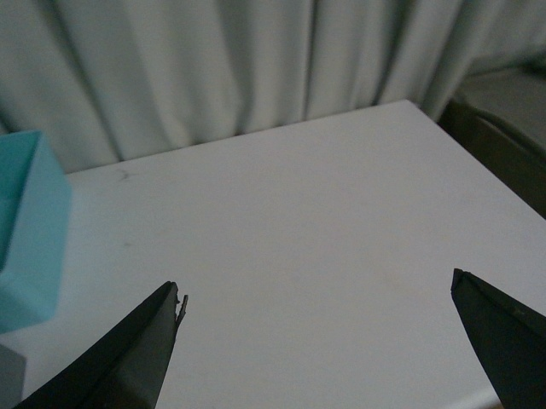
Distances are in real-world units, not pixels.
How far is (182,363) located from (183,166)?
0.304m

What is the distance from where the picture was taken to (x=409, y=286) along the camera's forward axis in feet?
1.322

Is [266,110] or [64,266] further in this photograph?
[266,110]

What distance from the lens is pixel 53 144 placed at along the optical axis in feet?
1.631

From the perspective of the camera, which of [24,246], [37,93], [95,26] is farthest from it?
[37,93]

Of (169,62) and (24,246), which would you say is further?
(169,62)

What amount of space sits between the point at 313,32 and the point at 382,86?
0.207m

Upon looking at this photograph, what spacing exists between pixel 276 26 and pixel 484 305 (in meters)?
0.473

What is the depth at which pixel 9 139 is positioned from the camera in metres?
0.444

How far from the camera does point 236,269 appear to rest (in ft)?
1.384

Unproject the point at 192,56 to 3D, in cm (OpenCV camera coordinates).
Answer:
(-11.5, -21.6, 47.9)

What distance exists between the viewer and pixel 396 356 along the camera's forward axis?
13.80 inches

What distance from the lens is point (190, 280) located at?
16.27 inches

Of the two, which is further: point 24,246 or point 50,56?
point 50,56

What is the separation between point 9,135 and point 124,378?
504 mm

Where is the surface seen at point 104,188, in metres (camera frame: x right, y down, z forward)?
(-0.257, -0.030, 0.515)

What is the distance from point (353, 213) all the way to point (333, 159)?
11.2cm

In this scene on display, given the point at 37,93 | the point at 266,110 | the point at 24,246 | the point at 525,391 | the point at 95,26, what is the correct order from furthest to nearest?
the point at 266,110, the point at 37,93, the point at 95,26, the point at 24,246, the point at 525,391

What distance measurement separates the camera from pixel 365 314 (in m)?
0.381

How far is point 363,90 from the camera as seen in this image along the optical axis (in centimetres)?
63.3

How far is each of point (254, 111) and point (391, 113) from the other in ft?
0.835

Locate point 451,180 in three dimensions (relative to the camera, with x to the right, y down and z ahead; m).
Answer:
(0.273, -0.044, 0.517)

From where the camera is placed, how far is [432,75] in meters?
0.643
